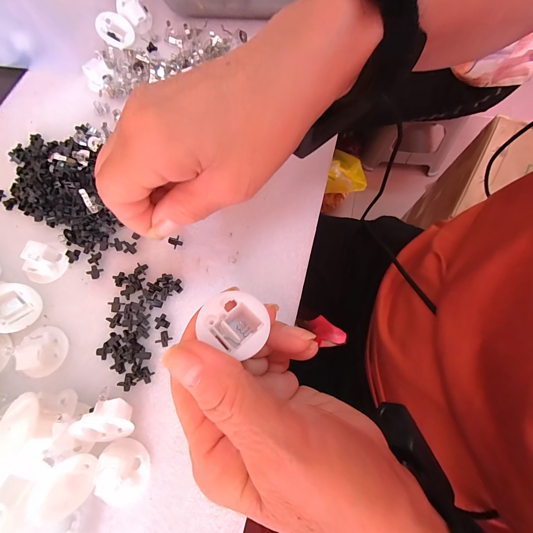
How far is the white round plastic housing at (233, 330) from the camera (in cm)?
12.9
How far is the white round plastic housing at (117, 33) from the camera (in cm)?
26.6
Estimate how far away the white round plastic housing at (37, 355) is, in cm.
18.0
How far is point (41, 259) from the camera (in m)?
0.191
